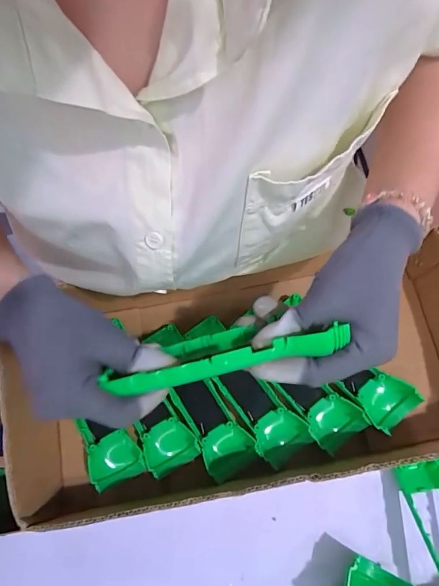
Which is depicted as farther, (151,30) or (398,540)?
(398,540)

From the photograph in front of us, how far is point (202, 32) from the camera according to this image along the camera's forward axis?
0.563 ft

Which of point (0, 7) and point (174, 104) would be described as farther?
point (174, 104)

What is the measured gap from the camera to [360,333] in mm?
218

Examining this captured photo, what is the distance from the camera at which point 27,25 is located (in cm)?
16.3

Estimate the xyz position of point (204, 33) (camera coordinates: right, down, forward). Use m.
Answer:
(-0.006, -0.103, 0.172)

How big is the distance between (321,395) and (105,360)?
223mm

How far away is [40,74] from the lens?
6.64 inches

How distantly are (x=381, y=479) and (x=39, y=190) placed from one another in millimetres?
350

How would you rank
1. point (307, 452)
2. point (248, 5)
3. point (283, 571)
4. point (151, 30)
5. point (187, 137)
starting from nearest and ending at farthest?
point (248, 5) → point (151, 30) → point (187, 137) → point (283, 571) → point (307, 452)

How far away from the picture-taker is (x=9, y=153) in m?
0.22

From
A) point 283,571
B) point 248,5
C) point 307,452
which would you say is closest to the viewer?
point 248,5

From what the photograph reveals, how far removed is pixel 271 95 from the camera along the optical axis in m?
0.19

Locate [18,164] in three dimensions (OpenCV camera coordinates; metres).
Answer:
(-0.114, -0.068, 0.221)

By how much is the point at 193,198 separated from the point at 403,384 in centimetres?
27.0

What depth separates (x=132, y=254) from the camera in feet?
0.83

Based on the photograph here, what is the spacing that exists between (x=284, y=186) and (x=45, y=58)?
0.13m

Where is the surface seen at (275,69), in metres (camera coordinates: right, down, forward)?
(0.025, -0.096, 0.185)

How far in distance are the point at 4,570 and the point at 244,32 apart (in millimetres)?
403

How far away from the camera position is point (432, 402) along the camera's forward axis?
0.35m

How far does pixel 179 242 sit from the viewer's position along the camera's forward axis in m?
0.24

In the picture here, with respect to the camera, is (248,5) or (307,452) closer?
(248,5)

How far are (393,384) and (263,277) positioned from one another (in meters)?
0.17
